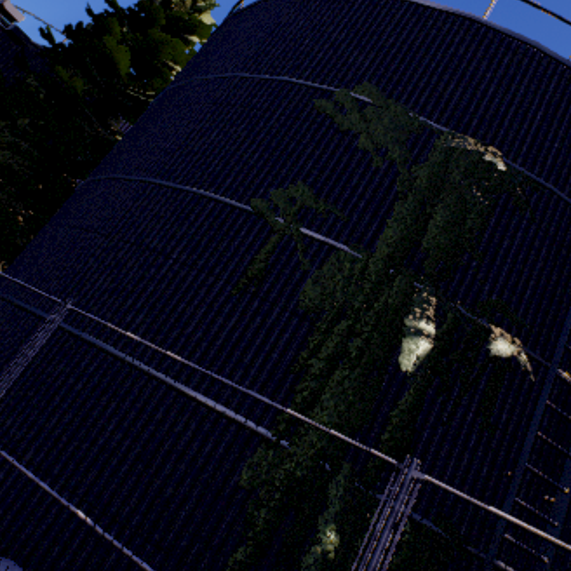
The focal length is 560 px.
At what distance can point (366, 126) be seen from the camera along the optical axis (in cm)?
1019

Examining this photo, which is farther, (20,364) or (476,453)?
(476,453)

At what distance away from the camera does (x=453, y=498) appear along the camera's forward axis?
27.5 feet

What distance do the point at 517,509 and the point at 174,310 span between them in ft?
20.4

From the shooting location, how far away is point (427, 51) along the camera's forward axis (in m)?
10.8

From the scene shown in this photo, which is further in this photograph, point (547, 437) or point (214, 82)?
point (214, 82)

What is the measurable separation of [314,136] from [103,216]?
449cm

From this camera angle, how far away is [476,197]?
947 cm

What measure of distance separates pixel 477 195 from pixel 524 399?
3.54 meters

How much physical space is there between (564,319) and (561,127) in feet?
12.8

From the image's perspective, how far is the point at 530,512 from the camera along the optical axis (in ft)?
27.1

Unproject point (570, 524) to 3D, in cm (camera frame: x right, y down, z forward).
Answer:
(463, 384, 894)

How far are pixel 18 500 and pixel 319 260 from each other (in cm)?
541

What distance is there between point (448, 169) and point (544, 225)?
2063 mm

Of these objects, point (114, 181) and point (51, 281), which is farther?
point (114, 181)

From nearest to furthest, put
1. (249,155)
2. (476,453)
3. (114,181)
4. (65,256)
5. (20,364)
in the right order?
(20,364)
(476,453)
(249,155)
(65,256)
(114,181)

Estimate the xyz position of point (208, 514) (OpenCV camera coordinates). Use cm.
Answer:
(-96, 302, 821)

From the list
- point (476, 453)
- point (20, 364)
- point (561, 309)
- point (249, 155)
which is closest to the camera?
point (20, 364)

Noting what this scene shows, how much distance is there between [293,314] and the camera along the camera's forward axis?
29.7ft

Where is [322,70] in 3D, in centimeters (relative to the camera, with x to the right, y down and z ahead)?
(79, -451, 1118)

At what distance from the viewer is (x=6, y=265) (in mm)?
18382

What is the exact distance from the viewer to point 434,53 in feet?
35.2

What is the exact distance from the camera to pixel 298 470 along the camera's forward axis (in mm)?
8188
